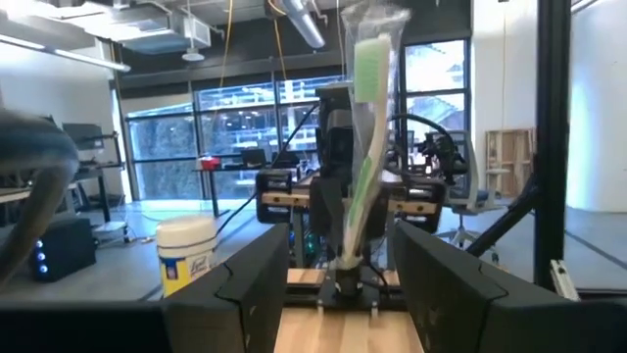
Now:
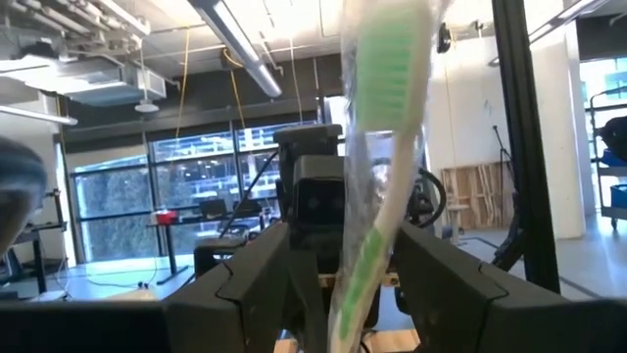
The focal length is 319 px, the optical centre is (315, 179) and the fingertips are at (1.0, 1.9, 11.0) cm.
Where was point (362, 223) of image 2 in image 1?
[362, 154]
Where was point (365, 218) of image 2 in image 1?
[362, 150]
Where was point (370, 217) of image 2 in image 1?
[366, 149]
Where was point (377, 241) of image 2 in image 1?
[369, 166]
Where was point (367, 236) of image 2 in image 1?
[364, 163]
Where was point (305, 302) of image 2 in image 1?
[332, 214]
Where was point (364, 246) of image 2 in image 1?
[362, 170]
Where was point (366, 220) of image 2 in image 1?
[363, 151]
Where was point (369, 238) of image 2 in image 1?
[365, 164]
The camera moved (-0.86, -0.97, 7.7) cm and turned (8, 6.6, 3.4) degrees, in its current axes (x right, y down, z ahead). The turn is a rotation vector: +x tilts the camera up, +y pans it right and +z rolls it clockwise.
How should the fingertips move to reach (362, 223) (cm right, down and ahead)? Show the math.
In image 1: (362, 154)
Lens distortion: small
Without the rotation = (362, 154) rotated by (-8, -6.6, -3.4) degrees = (325, 197)
Shift in x = 325 - 362 = -37 px
Pixels from centre = 325 - 315 = 10 px
Depth = (focal length * move right - pixels from centre * move ahead) / shift = (319 * (-0.86) - 10 * 7.7) / (-37) = (-274.34 - 77) / (-37) = -351.34 / (-37) = 9.5 cm
Right of the camera = (x - centre x) * depth / focal length = (362 - 315) * 9.5 / 319 = 1.4 cm
Down from the camera = (y - centre y) * depth / focal length = (223 - 179) * 9.5 / 319 = 1.3 cm
From the fingertips = (right, down, depth) - fingertips = (1.4, 1.3, 9.5) - (1.0, 1.9, 11.0) = (0.4, -0.6, -1.5) cm
If I closed now, would that point be between the fingertips? maybe
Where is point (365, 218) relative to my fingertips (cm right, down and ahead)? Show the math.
In image 1: (362, 150)
Lens distortion: small
Without the rotation = (362, 150) rotated by (-8, -6.6, -3.4) degrees = (324, 193)
Shift in x = 324 - 365 = -41 px
Pixels from centre = 324 - 315 = 9 px
Depth = (focal length * move right - pixels from centre * move ahead) / shift = (319 * (-0.86) - 9 * 7.7) / (-41) = (-274.34 - 69.3) / (-41) = -343.64 / (-41) = 8.4 cm
Right of the camera = (x - centre x) * depth / focal length = (365 - 315) * 8.4 / 319 = 1.3 cm
Down from the camera = (y - centre y) * depth / focal length = (218 - 179) * 8.4 / 319 = 1.0 cm
From the fingertips = (right, down, depth) - fingertips = (1.3, 1.0, 8.4) - (1.0, 1.9, 11.0) = (0.3, -0.9, -2.6) cm
If I closed now, would that point be between the fingertips? maybe
